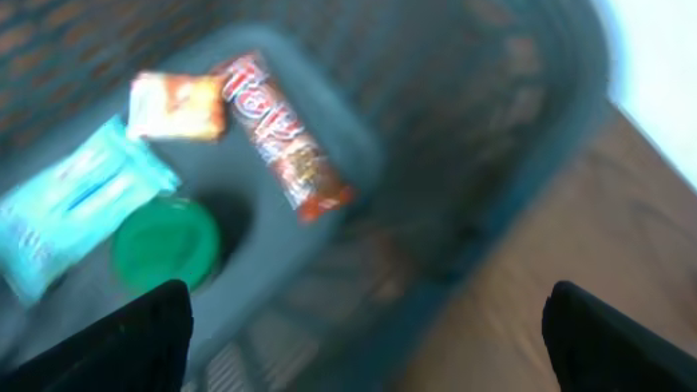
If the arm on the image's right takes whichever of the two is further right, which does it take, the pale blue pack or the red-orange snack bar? the red-orange snack bar
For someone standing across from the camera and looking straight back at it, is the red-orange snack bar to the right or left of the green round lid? left
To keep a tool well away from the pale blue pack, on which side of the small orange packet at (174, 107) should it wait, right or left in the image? right
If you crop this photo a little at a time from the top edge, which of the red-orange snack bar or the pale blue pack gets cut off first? the red-orange snack bar
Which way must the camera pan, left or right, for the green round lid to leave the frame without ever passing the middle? right
